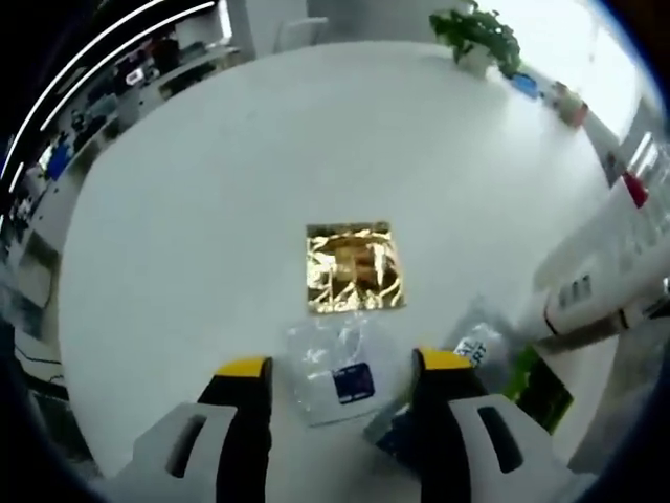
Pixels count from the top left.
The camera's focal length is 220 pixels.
### Point to a blue label, then give the depth in cm. Not visible? Then just say 'skip'.
x=340, y=379, 11 centimetres

### Locate the gold foil sachet with one point. Not visible? Then just say 'skip'.
x=354, y=266

